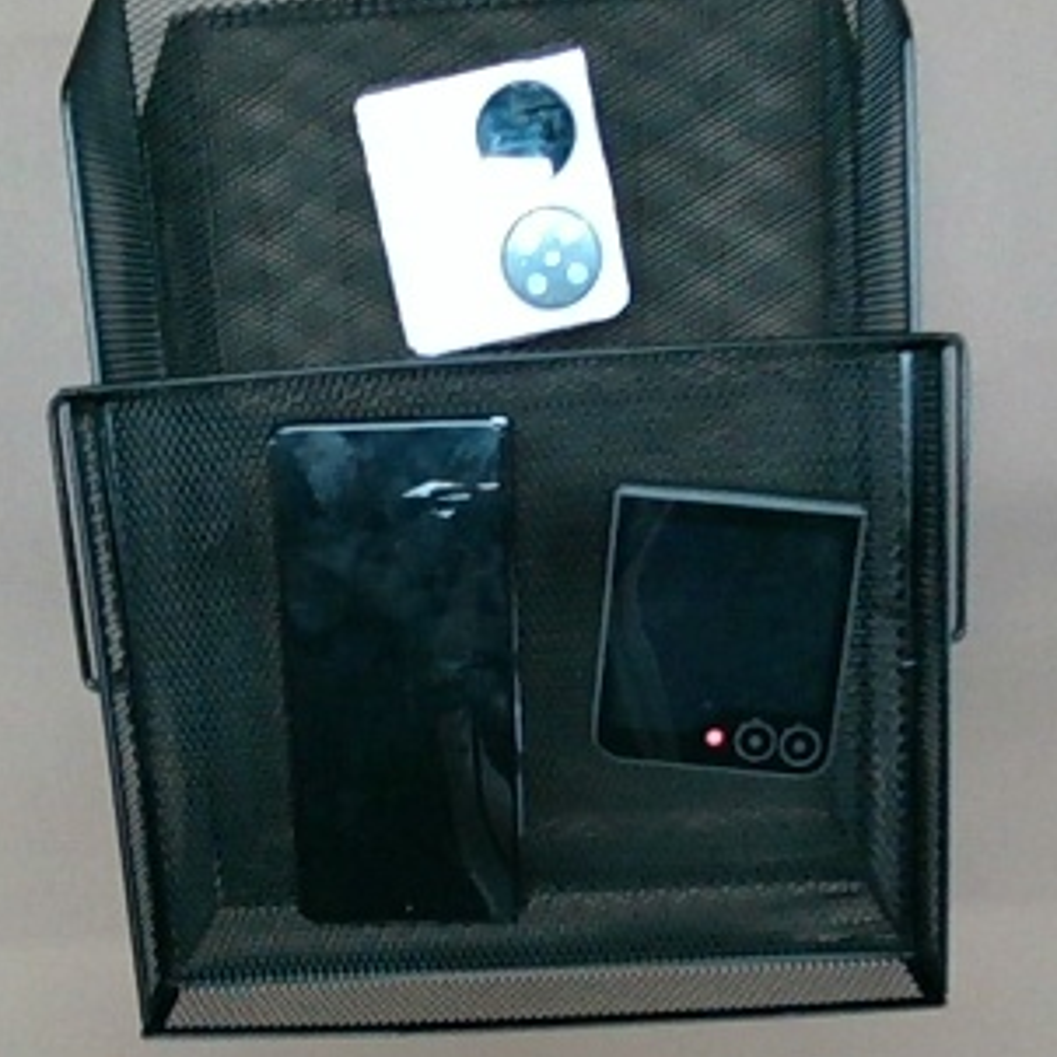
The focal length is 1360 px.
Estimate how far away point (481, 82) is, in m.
0.43
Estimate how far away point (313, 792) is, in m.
0.42
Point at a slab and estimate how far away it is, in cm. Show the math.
Pixel: (397, 670)
Endpoints: (387, 425), (406, 922)
Size in the image = √((406 - 387)² + (922 - 425)²) = 497 px
Physical size ≈ 15.3 cm
Depth = focal length × physical size / size in the image = 1360 × 15.3 / 497 = 41.9 cm
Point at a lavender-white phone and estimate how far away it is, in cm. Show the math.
Pixel: (502, 194)
Endpoints: (378, 230), (611, 180)
Size in the image = √((611 - 378)² + (230 - 180)²) = 238 px
Physical size ≈ 7.6 cm
Depth = focal length × physical size / size in the image = 1360 × 7.6 / 238 = 43.4 cm
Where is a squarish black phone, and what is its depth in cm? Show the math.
Pixel: (729, 631)
Endpoints: (716, 766), (740, 497)
Size in the image = √((740 - 716)² + (766 - 497)²) = 270 px
Physical size ≈ 8.0 cm
Depth = focal length × physical size / size in the image = 1360 × 8.0 / 270 = 40.3 cm
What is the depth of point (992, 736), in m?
0.55
